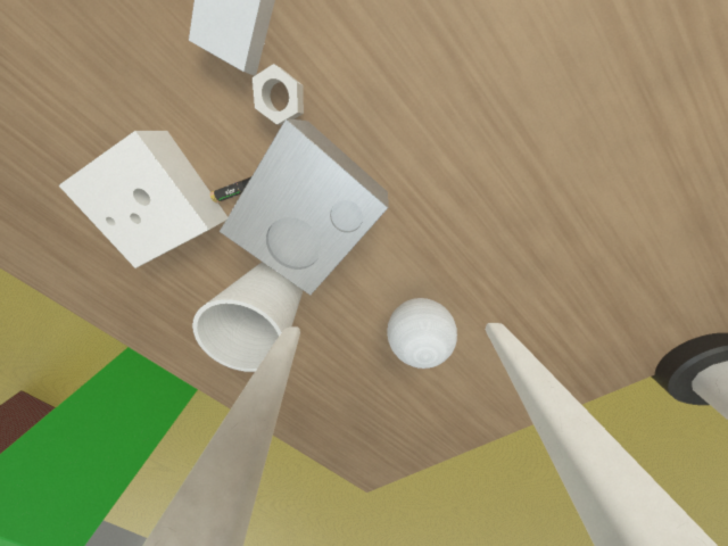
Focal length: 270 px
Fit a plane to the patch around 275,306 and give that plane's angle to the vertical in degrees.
6°
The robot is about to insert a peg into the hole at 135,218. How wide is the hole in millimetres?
10 millimetres
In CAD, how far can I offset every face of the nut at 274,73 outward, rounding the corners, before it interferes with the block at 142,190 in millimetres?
85 millimetres
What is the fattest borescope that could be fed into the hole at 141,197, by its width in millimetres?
14 millimetres
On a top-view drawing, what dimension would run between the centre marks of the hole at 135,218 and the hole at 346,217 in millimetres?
185 millimetres
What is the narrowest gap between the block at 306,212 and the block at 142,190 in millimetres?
24 millimetres
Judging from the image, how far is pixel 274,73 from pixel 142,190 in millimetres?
149 millimetres
